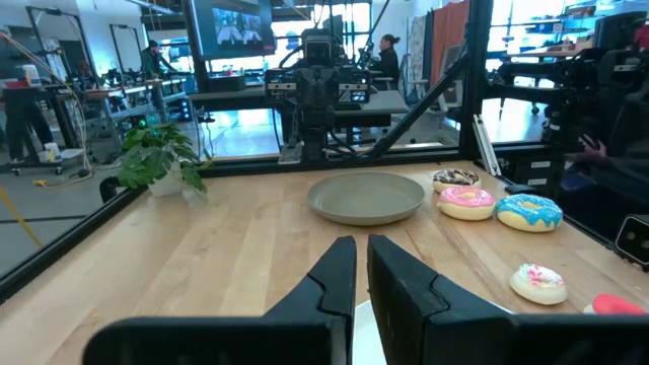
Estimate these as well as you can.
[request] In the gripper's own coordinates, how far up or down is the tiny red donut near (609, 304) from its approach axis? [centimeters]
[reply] 15.4 centimeters down
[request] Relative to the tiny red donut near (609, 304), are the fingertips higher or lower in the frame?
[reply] higher
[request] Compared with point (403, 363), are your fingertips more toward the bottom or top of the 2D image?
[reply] top
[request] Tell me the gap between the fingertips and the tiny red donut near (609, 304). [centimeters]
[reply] 33.6 centimeters
